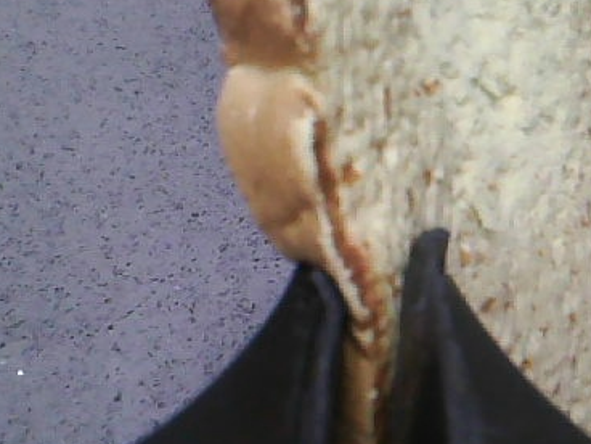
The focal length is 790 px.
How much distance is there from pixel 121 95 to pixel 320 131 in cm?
35.1

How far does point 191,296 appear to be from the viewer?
1.136ft

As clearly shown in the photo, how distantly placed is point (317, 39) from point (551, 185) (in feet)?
0.218

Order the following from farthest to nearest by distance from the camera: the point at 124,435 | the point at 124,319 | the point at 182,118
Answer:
the point at 182,118
the point at 124,319
the point at 124,435

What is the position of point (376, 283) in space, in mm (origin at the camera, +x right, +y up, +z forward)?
(11, -9, 110)

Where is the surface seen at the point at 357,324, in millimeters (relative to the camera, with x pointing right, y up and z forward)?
(9, -14, 109)

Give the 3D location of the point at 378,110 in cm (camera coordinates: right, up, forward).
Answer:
(1.2, 1.6, 11.3)

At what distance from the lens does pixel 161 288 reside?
35.0 cm

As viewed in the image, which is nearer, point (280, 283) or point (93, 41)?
point (280, 283)

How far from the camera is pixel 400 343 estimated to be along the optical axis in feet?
0.362

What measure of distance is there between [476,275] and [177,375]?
20.8cm

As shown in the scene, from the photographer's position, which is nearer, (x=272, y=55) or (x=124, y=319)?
(x=272, y=55)

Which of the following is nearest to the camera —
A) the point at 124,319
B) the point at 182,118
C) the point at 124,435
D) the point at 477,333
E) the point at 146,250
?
the point at 477,333

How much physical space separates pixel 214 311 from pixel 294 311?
0.790ft

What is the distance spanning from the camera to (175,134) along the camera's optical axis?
1.361 ft

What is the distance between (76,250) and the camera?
367 millimetres

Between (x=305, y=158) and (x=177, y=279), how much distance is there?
256 millimetres

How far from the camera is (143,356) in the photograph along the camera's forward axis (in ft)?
1.078

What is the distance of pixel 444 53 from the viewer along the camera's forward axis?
128 mm

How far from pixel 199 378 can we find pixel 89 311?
59 millimetres

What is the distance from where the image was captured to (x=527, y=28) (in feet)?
0.464

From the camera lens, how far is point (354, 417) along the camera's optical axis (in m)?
0.114

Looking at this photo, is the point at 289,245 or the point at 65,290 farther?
the point at 65,290
